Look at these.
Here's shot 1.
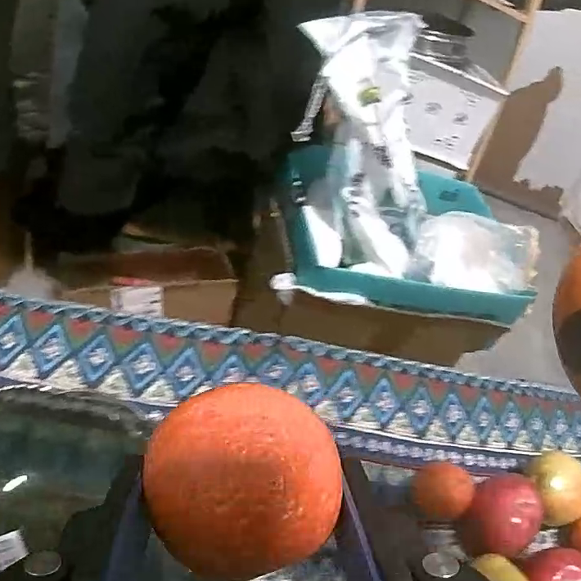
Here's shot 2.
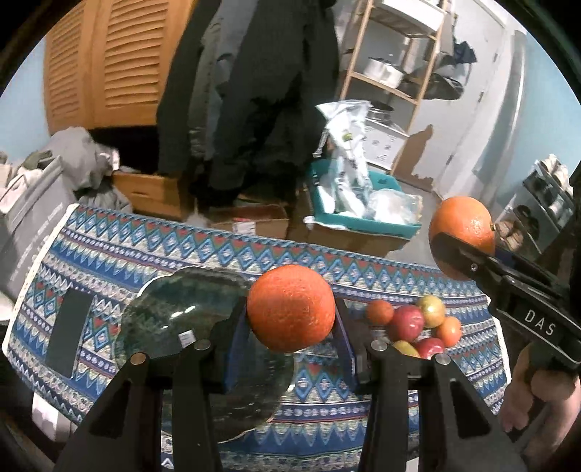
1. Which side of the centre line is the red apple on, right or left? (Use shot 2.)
right
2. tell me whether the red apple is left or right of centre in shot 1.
right
